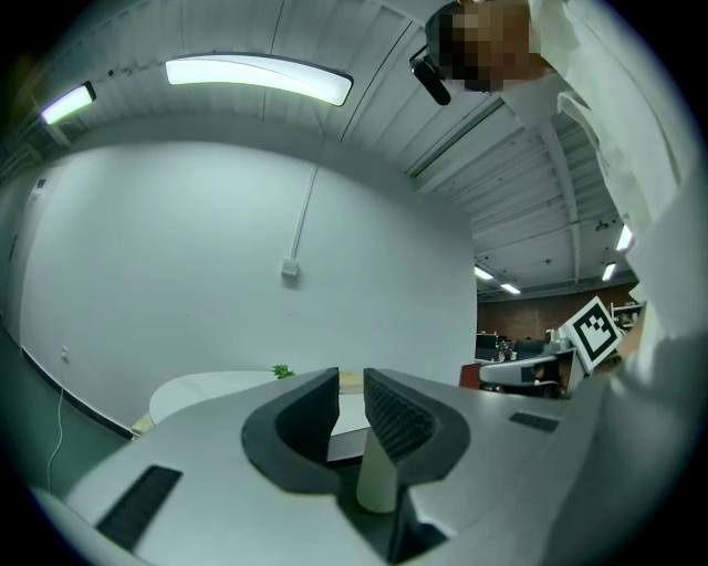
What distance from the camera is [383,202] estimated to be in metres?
1.32

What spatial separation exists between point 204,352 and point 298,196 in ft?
3.71

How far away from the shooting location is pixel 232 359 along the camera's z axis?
754 millimetres

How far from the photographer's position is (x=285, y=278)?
939mm

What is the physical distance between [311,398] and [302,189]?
1280mm

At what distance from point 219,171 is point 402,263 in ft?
5.02

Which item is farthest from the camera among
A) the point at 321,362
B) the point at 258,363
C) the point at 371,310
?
the point at 371,310

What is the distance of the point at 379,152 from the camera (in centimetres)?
135.9

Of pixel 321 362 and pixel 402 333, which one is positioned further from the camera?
pixel 402 333

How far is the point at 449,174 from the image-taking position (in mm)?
1255

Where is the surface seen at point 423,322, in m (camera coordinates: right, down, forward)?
(0.573, 0.292, 1.285)

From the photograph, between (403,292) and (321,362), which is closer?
(321,362)

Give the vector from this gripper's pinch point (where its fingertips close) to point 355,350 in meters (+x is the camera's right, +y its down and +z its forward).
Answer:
(0.010, 0.362, 0.922)

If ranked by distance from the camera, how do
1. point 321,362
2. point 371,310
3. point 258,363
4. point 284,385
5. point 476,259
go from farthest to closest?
point 476,259
point 371,310
point 321,362
point 258,363
point 284,385

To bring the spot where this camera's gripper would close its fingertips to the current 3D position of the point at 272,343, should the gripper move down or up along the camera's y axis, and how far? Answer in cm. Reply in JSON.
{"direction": "down", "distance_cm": 26.4}

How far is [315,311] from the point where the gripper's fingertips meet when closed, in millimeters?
903

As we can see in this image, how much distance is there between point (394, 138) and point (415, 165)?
366 millimetres

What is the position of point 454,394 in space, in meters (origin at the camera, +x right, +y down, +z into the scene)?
(0.049, 0.052, 0.065)

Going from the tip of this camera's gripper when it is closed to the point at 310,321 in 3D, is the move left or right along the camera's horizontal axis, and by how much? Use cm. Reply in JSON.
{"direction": "left", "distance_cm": 26.0}

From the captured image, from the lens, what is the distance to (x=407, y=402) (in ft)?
0.21

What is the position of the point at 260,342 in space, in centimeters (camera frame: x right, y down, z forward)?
(-51.1, 30.8, 83.0)

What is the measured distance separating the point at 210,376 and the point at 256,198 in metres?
1.05

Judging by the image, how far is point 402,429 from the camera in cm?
6.5

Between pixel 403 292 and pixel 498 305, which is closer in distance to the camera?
pixel 403 292

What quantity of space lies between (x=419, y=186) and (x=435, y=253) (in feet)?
2.43

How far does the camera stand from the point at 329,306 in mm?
1013

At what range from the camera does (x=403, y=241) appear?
1.33 meters
